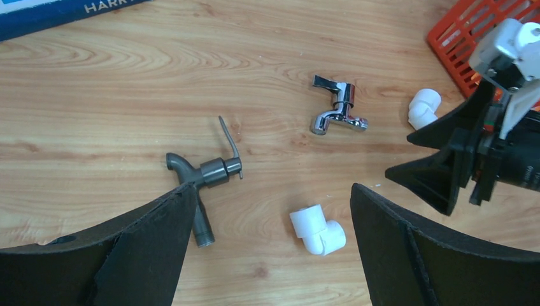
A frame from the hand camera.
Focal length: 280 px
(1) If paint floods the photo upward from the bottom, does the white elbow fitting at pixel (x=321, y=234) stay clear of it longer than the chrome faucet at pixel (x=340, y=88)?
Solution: no
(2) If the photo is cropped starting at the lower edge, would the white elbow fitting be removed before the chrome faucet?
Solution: yes
